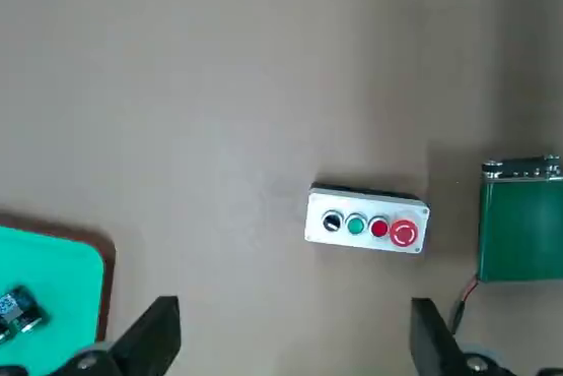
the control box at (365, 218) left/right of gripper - right
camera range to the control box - 0.555 metres
